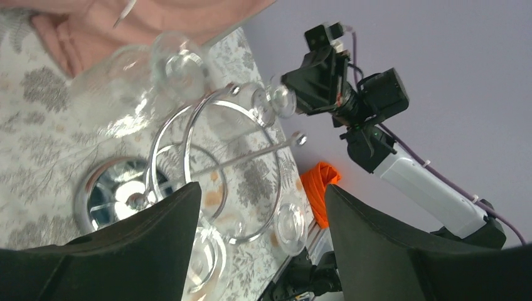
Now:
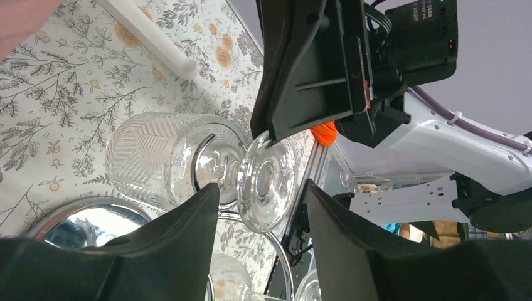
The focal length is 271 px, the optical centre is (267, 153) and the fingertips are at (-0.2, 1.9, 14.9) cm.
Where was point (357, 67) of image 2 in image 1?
[335, 86]
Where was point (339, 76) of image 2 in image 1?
[326, 85]
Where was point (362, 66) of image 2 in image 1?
[340, 87]
